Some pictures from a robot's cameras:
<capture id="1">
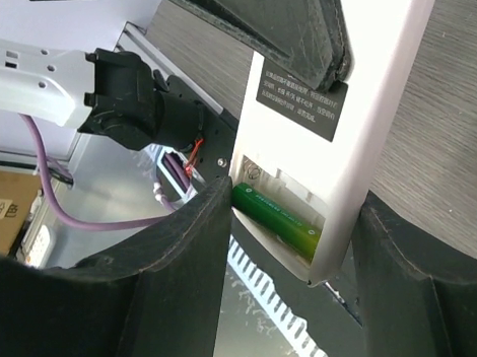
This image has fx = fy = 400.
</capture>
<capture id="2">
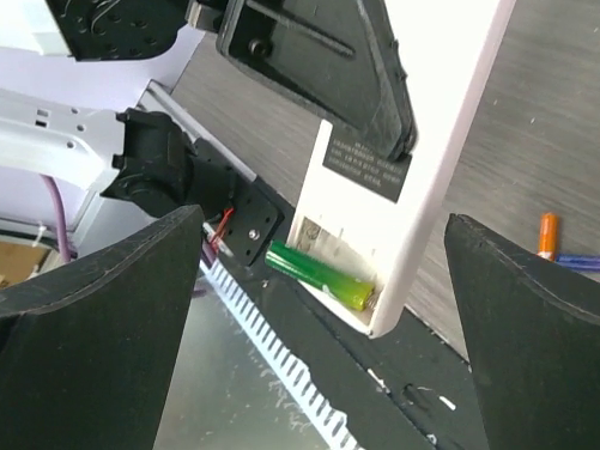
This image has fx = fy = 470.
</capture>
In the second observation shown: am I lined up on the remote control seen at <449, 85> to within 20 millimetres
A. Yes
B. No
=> B.
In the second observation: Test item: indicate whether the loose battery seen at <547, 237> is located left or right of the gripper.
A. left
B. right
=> B.
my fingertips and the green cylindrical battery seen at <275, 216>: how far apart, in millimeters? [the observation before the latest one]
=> 22 millimetres.
